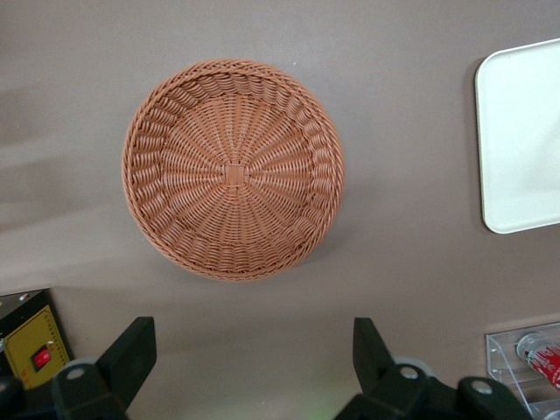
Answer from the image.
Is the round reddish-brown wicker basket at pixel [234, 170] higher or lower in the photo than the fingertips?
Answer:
higher
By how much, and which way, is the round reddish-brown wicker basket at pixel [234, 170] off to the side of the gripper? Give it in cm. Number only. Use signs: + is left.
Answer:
+5.4
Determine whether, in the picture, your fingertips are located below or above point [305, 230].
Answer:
below
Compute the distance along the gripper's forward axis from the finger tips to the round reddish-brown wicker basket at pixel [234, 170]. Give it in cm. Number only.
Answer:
34.1
